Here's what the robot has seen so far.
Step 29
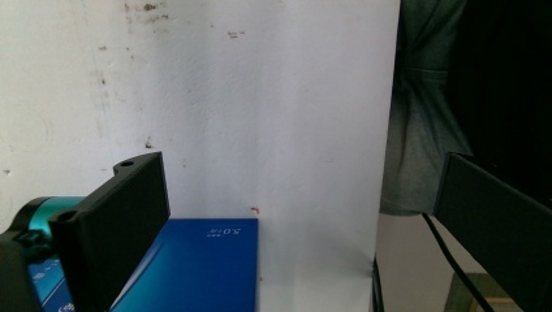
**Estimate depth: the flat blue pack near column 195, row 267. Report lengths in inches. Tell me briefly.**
9.7 inches.

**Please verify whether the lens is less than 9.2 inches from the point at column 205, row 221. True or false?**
false

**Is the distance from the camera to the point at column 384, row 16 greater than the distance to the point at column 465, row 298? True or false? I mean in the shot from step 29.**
false

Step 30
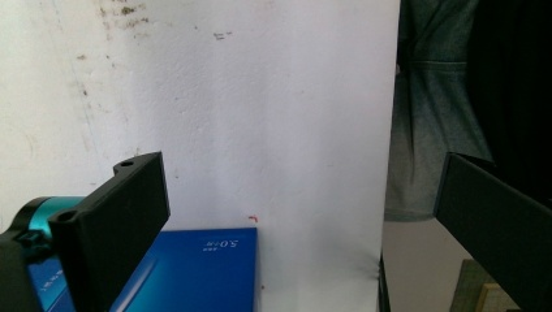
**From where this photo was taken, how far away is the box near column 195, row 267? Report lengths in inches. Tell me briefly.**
Close to 10.1 inches.

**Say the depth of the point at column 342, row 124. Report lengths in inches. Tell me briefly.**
Roughly 11.2 inches from the viewpoint.

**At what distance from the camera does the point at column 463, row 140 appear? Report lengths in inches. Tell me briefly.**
Somewhere near 13.8 inches.

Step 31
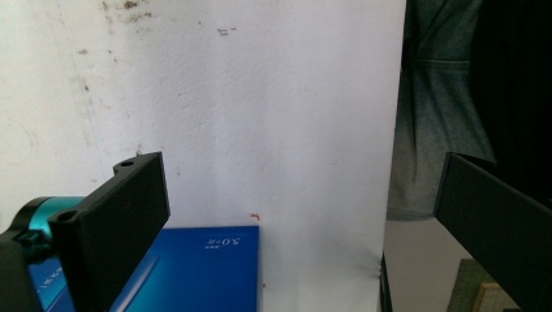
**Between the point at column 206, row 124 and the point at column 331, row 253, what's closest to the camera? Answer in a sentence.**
The point at column 206, row 124 is the nearer one.

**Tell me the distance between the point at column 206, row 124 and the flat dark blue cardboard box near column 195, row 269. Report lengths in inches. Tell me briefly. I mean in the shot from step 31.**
About 5.3 inches, straight-line.

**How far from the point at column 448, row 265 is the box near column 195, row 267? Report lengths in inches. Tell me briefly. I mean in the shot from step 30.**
Approximately 52.0 inches.

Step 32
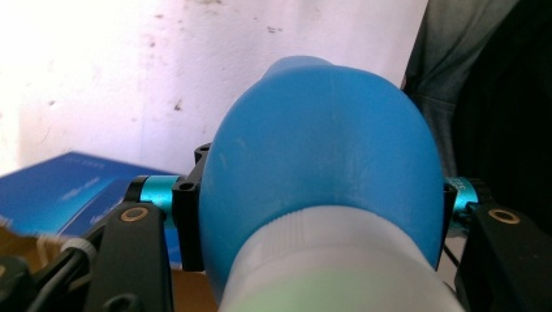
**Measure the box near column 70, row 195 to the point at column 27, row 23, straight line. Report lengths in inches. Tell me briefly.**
Close to 8.4 inches.

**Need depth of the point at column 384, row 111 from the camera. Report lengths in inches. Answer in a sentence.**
The camera is 3.0 inches from the point at column 384, row 111.

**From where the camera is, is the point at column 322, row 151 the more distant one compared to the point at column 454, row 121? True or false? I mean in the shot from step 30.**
false

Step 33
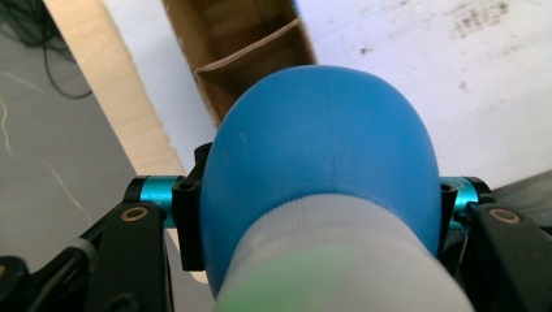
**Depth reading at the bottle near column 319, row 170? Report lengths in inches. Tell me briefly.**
Roughly 3.0 inches from the viewpoint.

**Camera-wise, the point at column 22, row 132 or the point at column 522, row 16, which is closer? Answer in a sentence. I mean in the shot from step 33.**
I'd say the point at column 522, row 16.

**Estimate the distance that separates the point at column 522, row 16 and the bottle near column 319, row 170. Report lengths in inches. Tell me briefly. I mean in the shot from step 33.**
Around 17.9 inches.

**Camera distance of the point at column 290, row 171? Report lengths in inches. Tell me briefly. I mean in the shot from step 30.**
Looks like 11.7 inches.

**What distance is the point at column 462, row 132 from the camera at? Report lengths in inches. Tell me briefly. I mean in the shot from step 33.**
Estimated at 15.6 inches.

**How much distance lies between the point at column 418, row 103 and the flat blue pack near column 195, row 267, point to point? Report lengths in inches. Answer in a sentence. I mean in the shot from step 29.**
It's about 13.9 inches.

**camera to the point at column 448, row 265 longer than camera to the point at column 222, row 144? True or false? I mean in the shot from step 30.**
true

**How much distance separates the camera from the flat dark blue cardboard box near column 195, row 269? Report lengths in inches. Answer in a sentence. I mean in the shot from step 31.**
It's roughly 9.8 inches from the lens.

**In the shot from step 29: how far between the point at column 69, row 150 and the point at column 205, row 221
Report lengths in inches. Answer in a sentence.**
That's roughly 6.4 inches.

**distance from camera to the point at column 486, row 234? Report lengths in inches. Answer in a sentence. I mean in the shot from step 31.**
That's 3.0 inches.

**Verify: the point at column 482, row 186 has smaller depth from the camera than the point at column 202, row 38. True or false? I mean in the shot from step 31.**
true

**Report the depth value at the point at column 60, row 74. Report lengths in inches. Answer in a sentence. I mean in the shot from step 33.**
The depth is 43.2 inches.

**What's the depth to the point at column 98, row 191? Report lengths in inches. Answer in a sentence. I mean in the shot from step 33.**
It's about 46.9 inches away.

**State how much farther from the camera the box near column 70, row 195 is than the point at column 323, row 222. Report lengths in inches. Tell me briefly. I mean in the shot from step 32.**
Roughly 7.9 inches farther from the camera.

